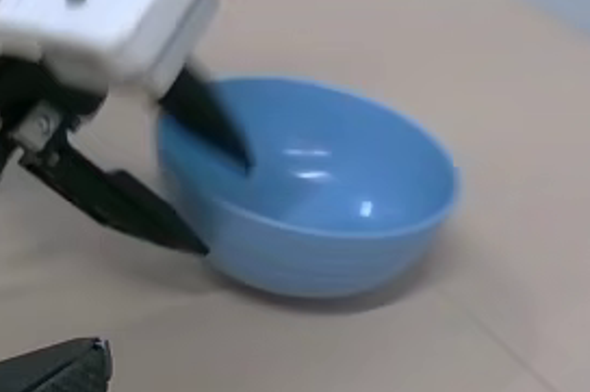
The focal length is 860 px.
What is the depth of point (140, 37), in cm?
23.3
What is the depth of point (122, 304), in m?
0.325
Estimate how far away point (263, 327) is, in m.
0.333
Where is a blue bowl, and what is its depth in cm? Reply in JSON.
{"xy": [328, 196], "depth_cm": 40.1}
